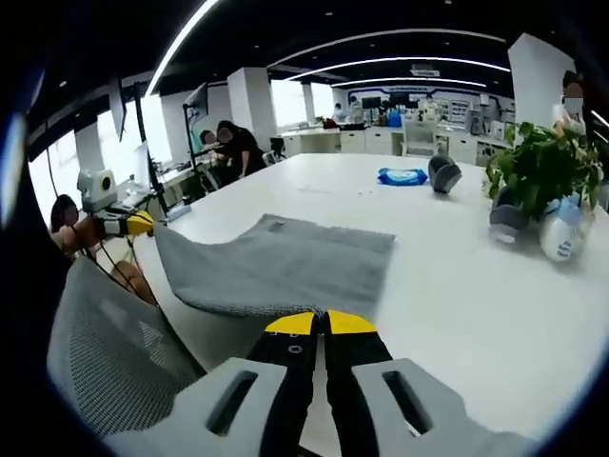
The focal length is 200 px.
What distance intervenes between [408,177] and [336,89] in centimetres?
705.8

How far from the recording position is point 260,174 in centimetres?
102.0

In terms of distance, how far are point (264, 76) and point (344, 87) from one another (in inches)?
140.41

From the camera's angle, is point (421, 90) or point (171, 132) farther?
point (421, 90)

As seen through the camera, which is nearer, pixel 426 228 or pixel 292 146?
pixel 426 228

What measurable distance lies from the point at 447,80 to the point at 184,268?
25.341 ft

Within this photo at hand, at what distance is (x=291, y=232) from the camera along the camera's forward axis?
1.506 feet

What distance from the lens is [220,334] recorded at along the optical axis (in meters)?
0.239

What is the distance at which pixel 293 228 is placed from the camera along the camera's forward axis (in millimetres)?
473

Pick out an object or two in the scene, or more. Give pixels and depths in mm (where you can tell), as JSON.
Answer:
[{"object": "blue packet", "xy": [401, 176], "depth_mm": 649}, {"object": "potted plant", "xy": [538, 167]}]

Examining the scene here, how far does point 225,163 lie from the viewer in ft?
7.244

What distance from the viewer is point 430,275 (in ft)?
0.936

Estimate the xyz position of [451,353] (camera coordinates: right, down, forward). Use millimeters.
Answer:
(166, 162, 163)

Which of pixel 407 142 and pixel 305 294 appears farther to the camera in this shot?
pixel 407 142

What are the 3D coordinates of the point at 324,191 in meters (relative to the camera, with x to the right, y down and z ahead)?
(0.031, -0.100, 0.667)

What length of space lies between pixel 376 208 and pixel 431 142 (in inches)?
97.22

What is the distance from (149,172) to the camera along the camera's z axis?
761 millimetres

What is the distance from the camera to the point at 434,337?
19.2 cm
